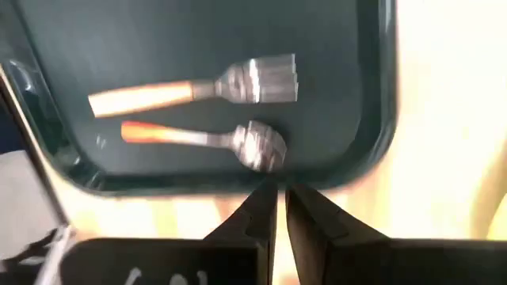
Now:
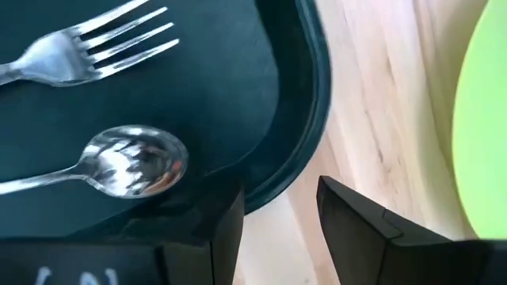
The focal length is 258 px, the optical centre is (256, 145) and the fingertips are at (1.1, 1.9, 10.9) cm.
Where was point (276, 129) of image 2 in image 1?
[348, 155]
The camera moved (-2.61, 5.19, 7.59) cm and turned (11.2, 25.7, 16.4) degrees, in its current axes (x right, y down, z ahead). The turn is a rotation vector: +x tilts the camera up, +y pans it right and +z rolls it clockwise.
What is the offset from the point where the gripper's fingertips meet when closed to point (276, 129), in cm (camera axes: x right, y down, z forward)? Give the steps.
Same point in image 1: (348, 155)
Lens distortion: small
Corrected for the turn = (348, 155) rotated by (-11.2, -25.7, -16.4) degrees = (237, 195)
Parallax in y = 195 − 129 = 66 px
Pixels from centre = 195 − 145 = 50 px
Depth = (focal length × move down − pixels from centre × move ahead) ÷ parallax = (258 × 5.19 − 50 × 7.59) ÷ 66 = (1339.02 − 379.5) ÷ 66 = 959.52 ÷ 66 = 14.5 cm
Right of the camera = (x − centre x) × depth ÷ focal length = (276 − 256) × 14.5 ÷ 258 = 1.1 cm
Down from the camera = (y − centre y) × depth ÷ focal length = (129 − 145) × 14.5 ÷ 258 = -0.9 cm
From the fingertips = (right, down, depth) − fingertips = (1.1, -0.9, 14.5) − (1.1, 1.9, 10.9) = (0.0, -2.8, 3.6) cm
Between the fingers? no
